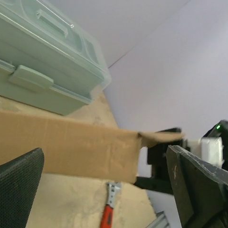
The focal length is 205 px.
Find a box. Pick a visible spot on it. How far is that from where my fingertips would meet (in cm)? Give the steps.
Where the fingertips would meet: pixel (108, 149), depth ≈ 14.8 cm
Box: pixel (57, 145), depth ≈ 23.0 cm
Ahead = object depth − fingertip depth = 23.0 − 14.8 = 8.2 cm
Right of the fingertips ≈ -6.1 cm
Down from the fingertips ≈ 0.9 cm
Distance = √(ahead² + right² + down²) = √(8.2² + (-6.1)² + 0.9²) = 10.3 cm
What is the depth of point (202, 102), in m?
0.80
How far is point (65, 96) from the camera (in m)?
0.57
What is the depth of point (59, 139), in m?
0.23
